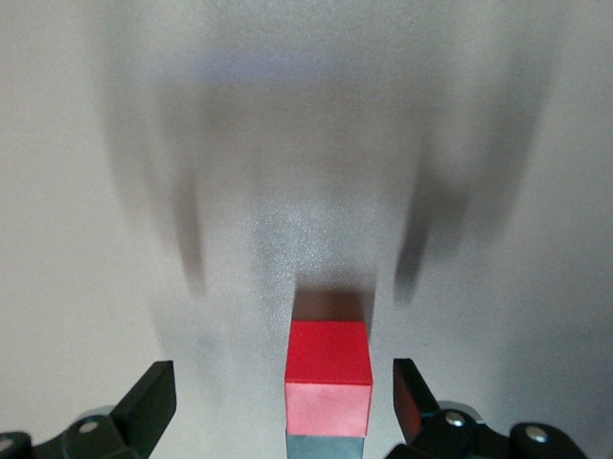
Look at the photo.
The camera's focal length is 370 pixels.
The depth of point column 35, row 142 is 14.3 centimeters.
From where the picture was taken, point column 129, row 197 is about 15.2 centimeters away.
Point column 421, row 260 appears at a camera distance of 15.9 centimeters.
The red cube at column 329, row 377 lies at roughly 14.8 centimeters from the camera.
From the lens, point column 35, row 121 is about 13.9 centimeters away.
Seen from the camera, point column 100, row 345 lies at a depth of 19.3 centimeters.
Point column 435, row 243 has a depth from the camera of 15.5 centimeters.
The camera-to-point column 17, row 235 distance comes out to 16.4 centimeters.
